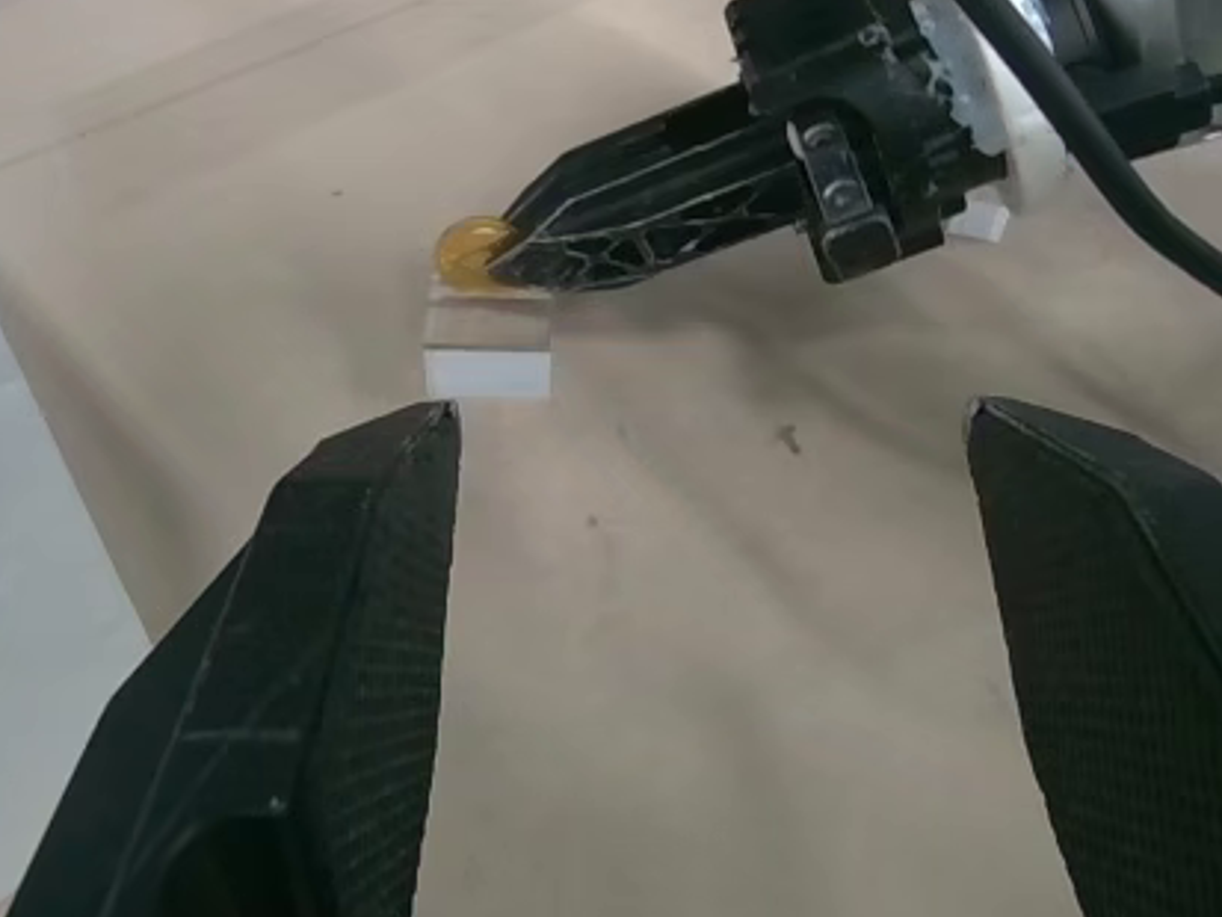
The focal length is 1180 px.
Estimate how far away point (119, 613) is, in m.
0.19
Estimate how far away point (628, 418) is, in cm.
27.1
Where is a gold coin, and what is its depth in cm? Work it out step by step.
Pixel: (466, 249)
Edge pixels: (474, 217), (474, 291)
Span in the image = 291 - 217 = 74 px
True span ≈ 1.7 cm
Depth = focal length * true span / span in the image = 1180 * 1.7 / 74 = 27.1 cm
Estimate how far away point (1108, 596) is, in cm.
7.5
